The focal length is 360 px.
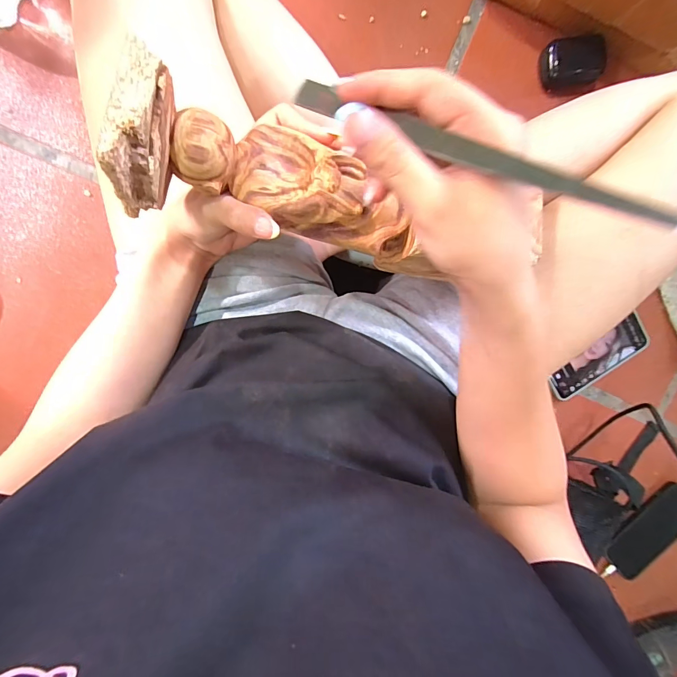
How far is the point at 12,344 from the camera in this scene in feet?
1.464

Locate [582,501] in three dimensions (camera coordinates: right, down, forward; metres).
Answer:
(0.343, 0.230, 0.503)

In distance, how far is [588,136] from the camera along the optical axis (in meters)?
0.317

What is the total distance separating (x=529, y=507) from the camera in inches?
10.98

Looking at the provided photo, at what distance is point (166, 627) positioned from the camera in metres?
0.131

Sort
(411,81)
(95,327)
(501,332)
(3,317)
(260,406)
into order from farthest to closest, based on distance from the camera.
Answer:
(3,317), (95,327), (260,406), (501,332), (411,81)

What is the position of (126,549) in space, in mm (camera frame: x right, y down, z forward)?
(-89, 88, 150)

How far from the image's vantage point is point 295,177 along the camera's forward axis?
0.805 feet

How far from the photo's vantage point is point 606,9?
0.412 m

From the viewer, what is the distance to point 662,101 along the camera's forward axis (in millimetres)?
299

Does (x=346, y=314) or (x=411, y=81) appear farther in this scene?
(x=346, y=314)

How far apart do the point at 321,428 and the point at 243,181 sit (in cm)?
17.4

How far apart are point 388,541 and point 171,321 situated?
23.7 centimetres

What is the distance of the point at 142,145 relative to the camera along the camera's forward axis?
0.184 meters

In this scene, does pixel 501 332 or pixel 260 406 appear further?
pixel 260 406

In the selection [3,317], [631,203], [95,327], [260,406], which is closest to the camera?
[631,203]

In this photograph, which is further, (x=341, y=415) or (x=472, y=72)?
(x=472, y=72)

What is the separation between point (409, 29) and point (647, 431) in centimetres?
67.3

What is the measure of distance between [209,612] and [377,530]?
0.082 metres

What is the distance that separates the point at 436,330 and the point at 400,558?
20.5cm

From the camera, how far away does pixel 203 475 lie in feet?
0.585

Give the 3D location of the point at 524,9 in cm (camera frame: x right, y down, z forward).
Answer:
(23.4, -41.4, 45.0)

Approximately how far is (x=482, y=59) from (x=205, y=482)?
586 millimetres
